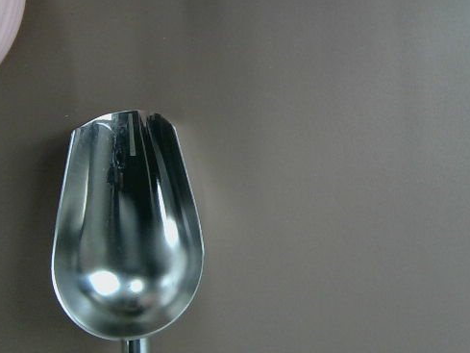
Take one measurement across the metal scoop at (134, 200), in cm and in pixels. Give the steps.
True size ≈ 15.0 cm
Endpoints: (117, 340), (145, 112)
Size in pixels = √((145 − 117)² + (340 − 112)²) = 230 px
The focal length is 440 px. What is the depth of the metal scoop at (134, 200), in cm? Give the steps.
Depth = focal length × true size / size in pixels = 440 × 15.0 / 230 = 28.7 cm
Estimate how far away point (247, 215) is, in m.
0.329
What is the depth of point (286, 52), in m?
0.325
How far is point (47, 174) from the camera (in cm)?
32.0
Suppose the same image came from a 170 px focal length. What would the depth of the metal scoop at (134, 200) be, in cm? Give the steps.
Depth = focal length × true size / size in pixels = 170 × 15.0 / 230 = 11.1 cm
